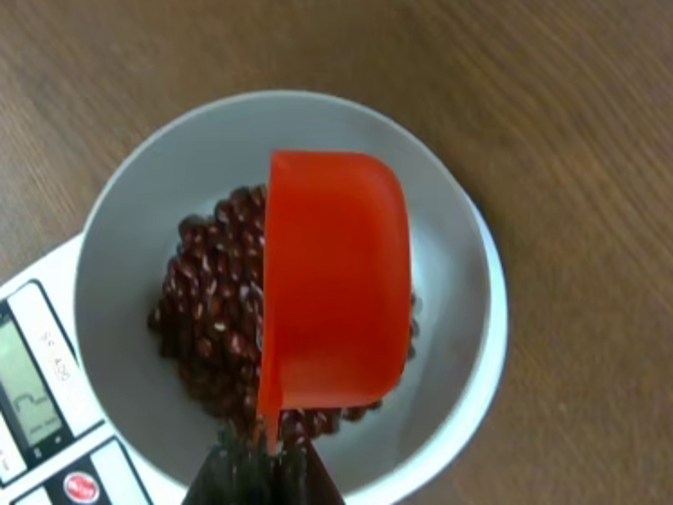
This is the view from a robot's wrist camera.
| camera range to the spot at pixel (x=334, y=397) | 0.12 m |
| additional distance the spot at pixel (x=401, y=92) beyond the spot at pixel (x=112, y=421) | 0.11 m |
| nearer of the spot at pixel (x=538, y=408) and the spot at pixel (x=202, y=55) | The spot at pixel (x=538, y=408) |
